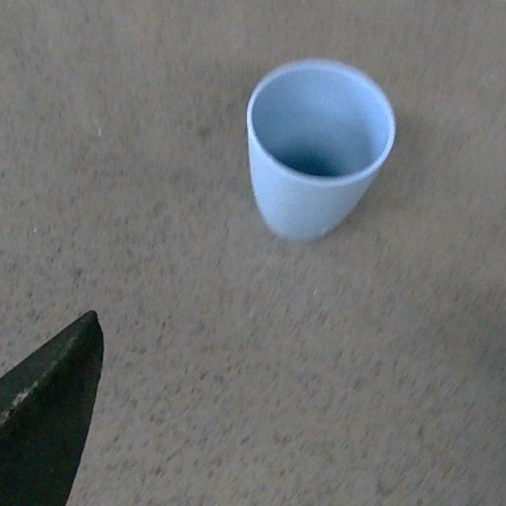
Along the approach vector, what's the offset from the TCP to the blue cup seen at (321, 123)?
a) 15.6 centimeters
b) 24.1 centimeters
b
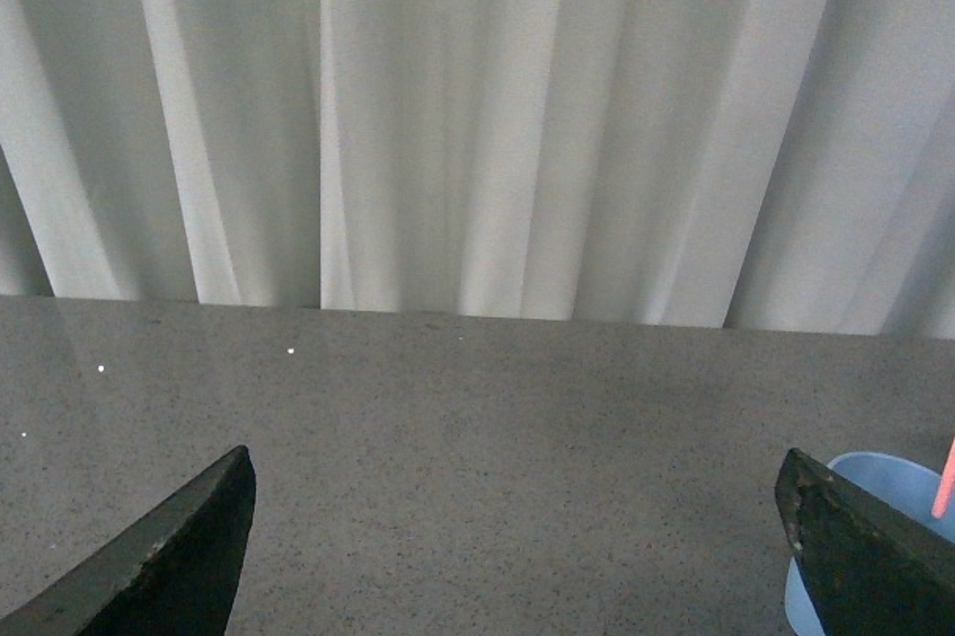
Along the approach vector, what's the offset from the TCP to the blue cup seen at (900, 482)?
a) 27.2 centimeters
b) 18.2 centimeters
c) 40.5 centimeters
b
